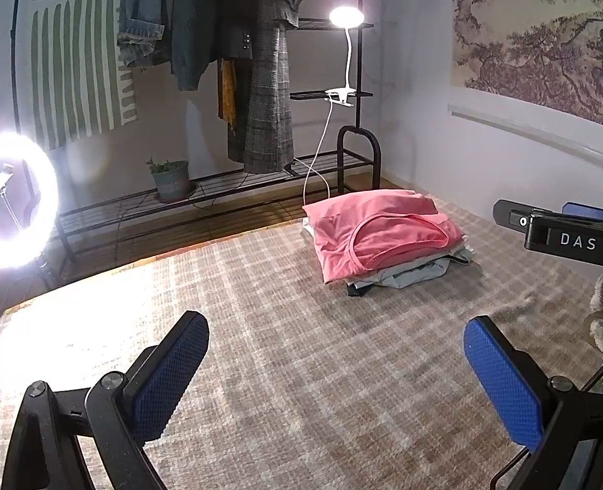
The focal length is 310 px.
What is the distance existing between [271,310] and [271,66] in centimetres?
71.8

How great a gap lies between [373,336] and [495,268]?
0.301m

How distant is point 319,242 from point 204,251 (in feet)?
0.825

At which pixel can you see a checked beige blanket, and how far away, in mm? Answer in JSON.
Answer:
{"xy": [312, 378], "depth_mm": 354}

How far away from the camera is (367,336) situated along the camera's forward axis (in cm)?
40.4

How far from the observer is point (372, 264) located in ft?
1.520

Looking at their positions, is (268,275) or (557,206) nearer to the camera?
(268,275)

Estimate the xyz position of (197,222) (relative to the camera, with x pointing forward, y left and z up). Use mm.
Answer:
(1376, 485, 98)

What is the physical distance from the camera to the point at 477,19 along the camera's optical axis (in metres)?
0.835

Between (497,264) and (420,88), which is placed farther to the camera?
(420,88)

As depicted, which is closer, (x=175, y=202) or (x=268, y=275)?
(x=268, y=275)

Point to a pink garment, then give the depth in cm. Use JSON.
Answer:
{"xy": [383, 232], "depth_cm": 51.0}

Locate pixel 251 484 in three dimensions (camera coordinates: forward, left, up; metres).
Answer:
(0.237, 0.057, -0.238)

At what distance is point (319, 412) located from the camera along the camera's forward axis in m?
0.311

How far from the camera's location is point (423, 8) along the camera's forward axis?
41.71 inches

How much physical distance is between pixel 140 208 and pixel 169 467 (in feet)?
3.353

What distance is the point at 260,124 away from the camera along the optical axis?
904mm

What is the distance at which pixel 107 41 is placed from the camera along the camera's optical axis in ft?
2.317

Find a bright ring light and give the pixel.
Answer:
(3, 200)

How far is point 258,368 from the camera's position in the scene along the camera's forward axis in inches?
14.48
